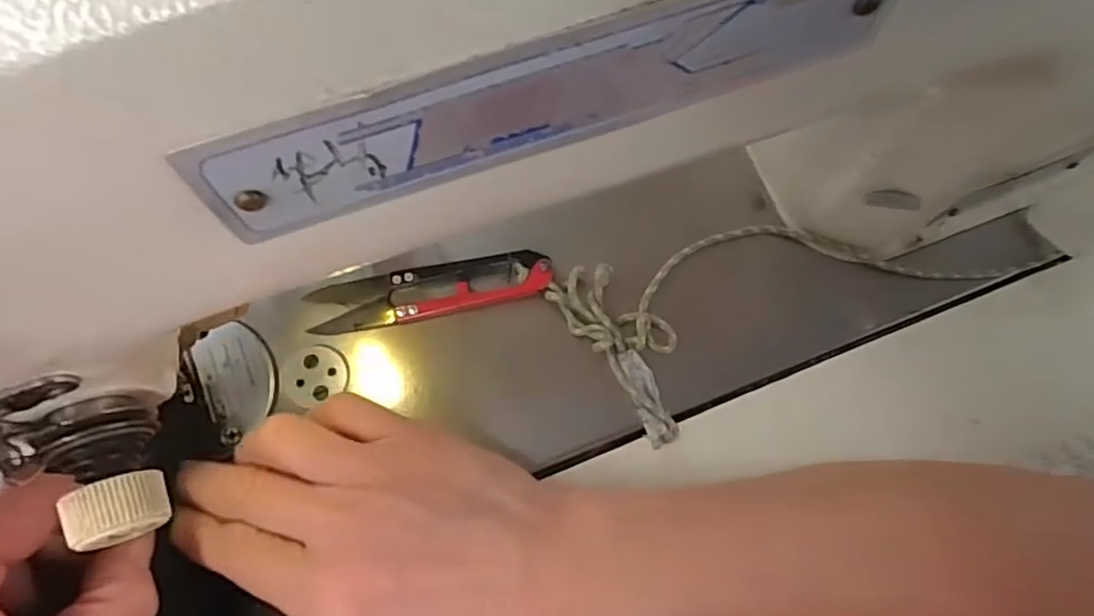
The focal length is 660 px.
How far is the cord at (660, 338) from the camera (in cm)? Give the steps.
Endpoints: (655, 446), (1024, 266)
True size: about 17.1 cm
Apparent size = sqrt((1024 - 655)^2 + (446 - 266)^2) = 411 px
Depth = focal length * true size / apparent size = 660 * 17.1 / 411 = 27.5 cm
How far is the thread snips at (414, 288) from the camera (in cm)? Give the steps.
Endpoints: (307, 329), (555, 279)
True size: about 10.8 cm
Apparent size = sqrt((555 - 307)^2 + (329 - 279)^2) = 253 px
Depth = focal length * true size / apparent size = 660 * 10.8 / 253 = 28.2 cm
